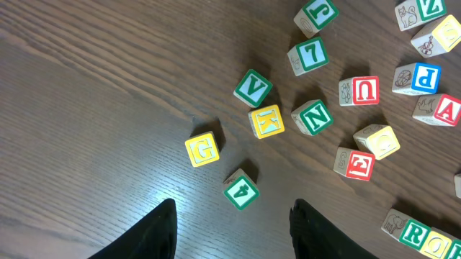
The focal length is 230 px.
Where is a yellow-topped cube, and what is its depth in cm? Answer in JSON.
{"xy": [200, 144], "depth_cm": 24.8}
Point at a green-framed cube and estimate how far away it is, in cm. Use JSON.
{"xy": [253, 88], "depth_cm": 24.6}
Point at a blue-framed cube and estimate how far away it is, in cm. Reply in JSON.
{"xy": [416, 76], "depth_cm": 25.4}
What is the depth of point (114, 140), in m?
0.273
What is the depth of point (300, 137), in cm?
28.3
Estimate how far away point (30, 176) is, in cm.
27.1
